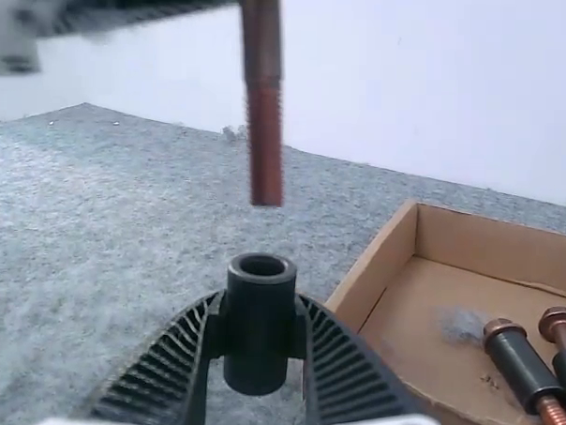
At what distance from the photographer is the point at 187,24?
0.491 m

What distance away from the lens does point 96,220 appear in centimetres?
32.6

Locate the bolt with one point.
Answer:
[261,121]

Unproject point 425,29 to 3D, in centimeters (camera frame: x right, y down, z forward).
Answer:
(12.5, -16.0, 37.6)

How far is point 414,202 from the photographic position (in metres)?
0.271

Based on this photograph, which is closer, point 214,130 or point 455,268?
point 455,268

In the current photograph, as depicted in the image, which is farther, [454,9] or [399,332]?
[454,9]

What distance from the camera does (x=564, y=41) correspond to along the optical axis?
33.1 centimetres

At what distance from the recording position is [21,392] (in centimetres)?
19.0

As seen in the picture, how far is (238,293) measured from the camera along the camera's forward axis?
0.371 ft

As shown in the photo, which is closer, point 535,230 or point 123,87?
point 535,230

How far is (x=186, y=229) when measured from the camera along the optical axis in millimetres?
314

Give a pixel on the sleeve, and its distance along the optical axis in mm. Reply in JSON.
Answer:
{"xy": [258, 324], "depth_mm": 114}

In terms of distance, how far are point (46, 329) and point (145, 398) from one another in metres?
0.176

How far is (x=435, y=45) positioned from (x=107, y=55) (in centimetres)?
43.0

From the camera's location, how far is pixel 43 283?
25.9 centimetres

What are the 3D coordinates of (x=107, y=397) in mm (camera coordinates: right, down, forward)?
(-34, 35, 81)

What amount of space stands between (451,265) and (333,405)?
21.3cm

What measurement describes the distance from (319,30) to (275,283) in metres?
0.372
